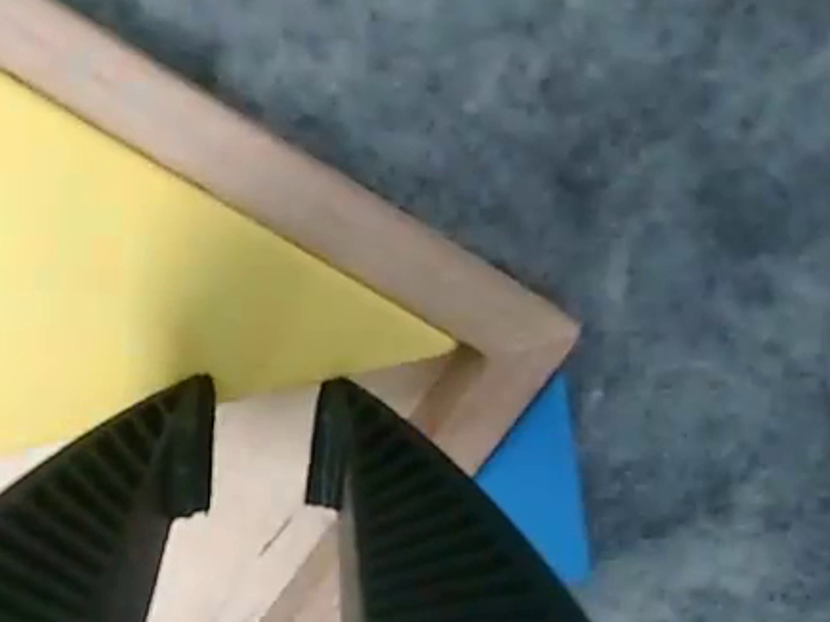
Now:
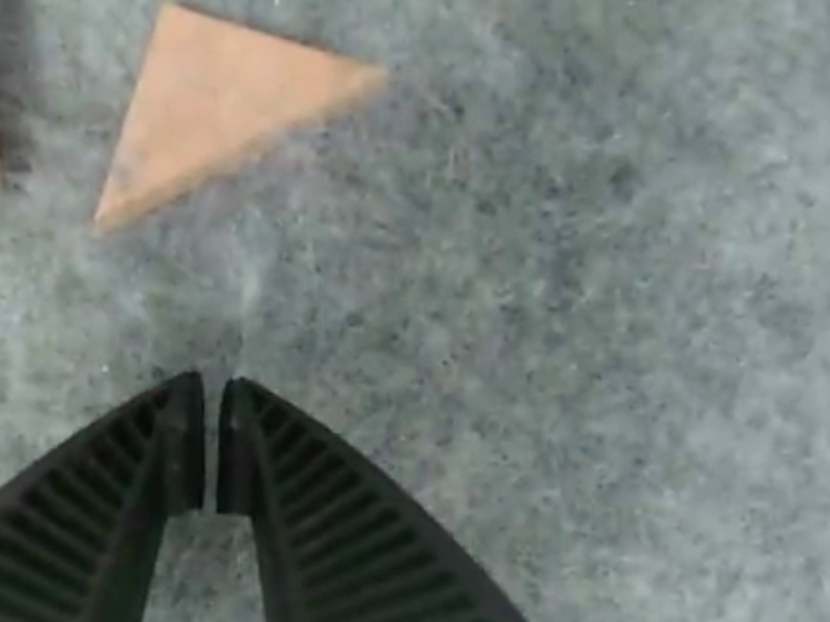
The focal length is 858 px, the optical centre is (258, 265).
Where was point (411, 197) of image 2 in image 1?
out of view
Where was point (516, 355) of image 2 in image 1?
out of view
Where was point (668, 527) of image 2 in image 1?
out of view
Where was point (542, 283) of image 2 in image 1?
out of view
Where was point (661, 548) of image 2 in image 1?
out of view
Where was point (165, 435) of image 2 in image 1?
on the gripper
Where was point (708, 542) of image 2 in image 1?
out of view
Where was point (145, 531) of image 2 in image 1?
on the gripper
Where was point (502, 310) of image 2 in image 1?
out of view
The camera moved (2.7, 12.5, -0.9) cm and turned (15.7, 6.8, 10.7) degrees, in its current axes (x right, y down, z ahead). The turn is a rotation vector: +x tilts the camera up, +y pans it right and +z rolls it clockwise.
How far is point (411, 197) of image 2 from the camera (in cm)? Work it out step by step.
Same point in image 1: out of view, so can't triangulate
Depth by eye ~ 13.6 cm
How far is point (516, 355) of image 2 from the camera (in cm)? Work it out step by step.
Same point in image 1: out of view, so can't triangulate
Depth by eye ~ 14.0 cm
